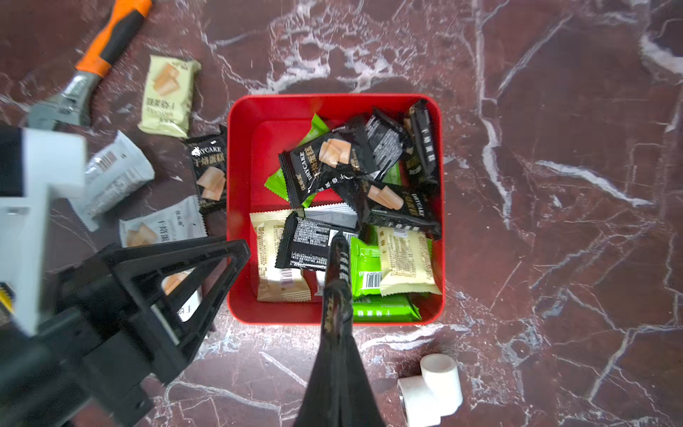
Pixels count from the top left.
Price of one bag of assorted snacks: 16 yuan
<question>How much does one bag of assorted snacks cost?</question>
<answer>16 yuan</answer>
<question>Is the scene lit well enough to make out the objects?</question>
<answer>Yes, the lighting is bright enough to see the objects clearly.</answer>
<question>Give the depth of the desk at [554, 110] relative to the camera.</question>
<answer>It's roughly 0.263m from the lens.</answer>
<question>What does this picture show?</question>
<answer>A black robotic gripper reaches over a red tray of small wrapped snacks on a dark, veined marble-look surface, with more packets, an orange-and-black handled tool and two white cylinders nearby.</answer>
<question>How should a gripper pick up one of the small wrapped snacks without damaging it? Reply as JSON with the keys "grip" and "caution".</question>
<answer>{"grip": "Close the fingers gently around the middle of the packet", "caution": "Avoid squeezing hard, as the contents may crumble or the wrapper may tear"}</answer>
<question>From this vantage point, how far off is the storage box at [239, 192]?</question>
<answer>About 0.231m.</answer>
